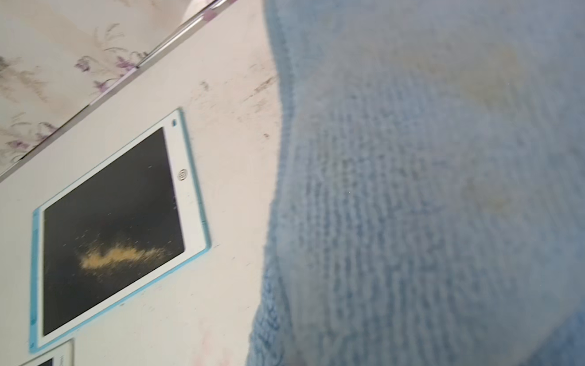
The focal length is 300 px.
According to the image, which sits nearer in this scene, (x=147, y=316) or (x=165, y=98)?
(x=147, y=316)

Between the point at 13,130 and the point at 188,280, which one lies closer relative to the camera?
the point at 188,280

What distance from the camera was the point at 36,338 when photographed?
0.439 m

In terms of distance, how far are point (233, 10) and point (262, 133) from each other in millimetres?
200

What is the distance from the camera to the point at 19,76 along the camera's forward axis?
0.523 m

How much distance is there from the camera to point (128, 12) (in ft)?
1.622

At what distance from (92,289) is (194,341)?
16.8 cm

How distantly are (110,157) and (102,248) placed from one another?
11.9 centimetres

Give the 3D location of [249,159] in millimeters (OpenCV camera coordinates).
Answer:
(-46, -27, 356)

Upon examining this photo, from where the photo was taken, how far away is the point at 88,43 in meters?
0.512

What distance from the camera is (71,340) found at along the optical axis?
412mm

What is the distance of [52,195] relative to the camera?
0.506 metres

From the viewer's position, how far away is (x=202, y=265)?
351mm

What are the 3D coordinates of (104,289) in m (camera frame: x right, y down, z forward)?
(-0.223, 0.119, 0.406)

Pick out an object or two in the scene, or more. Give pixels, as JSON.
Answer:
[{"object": "light blue cloth", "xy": [437, 176]}]

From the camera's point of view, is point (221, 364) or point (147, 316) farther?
point (147, 316)

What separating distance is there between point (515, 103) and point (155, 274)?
39.3 centimetres

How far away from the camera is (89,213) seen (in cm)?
45.3
